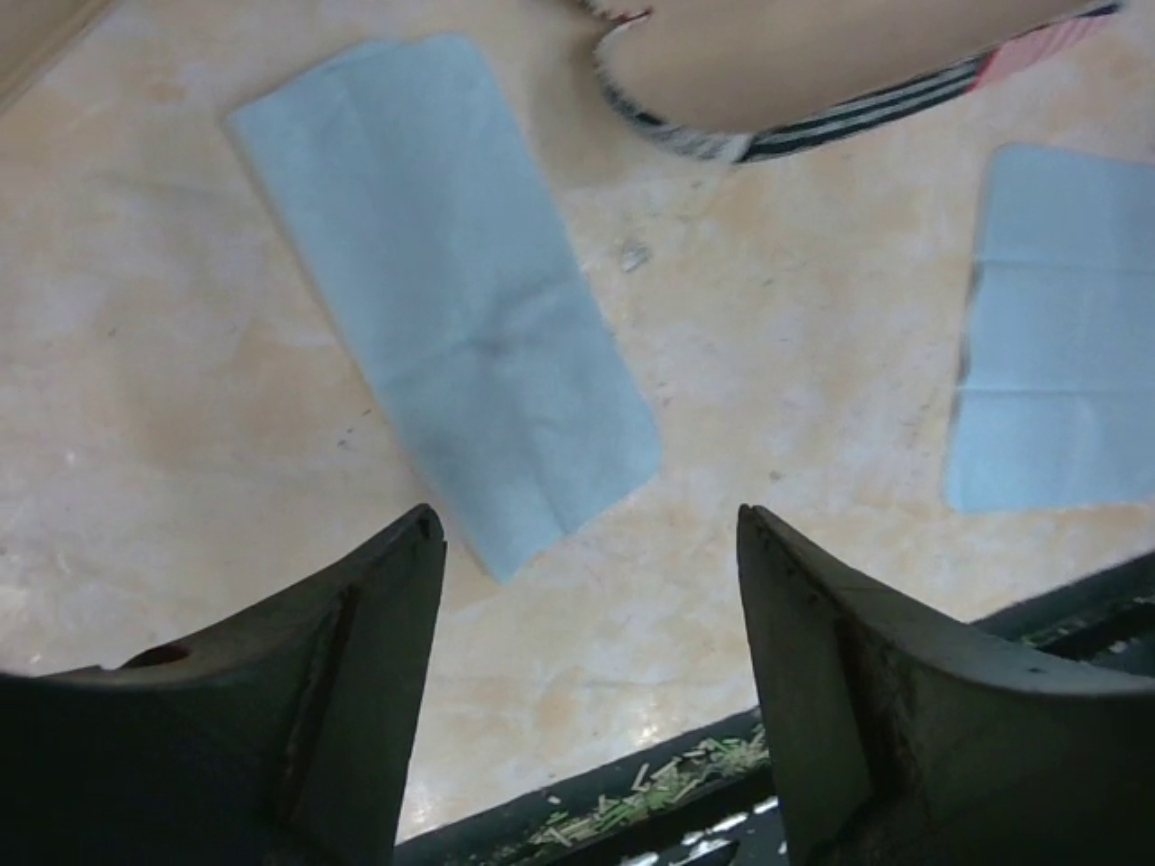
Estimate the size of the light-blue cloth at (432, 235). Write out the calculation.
True size ≈ 14.0 cm
Opposite edges: (338, 57), (583, 521)
Size in the image = √((583 − 338)² + (521 − 57)²) = 525 px
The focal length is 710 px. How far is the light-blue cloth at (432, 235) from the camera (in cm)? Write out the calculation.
Depth = focal length × true size ÷ size in the image = 710 × 14.0 ÷ 525 = 18.9 cm
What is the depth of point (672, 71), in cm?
19.9
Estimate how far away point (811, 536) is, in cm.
25.1
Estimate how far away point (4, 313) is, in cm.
15.4
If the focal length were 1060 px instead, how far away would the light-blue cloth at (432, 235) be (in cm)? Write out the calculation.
Depth = focal length × true size ÷ size in the image = 1060 × 14.0 ÷ 525 = 28.3 cm
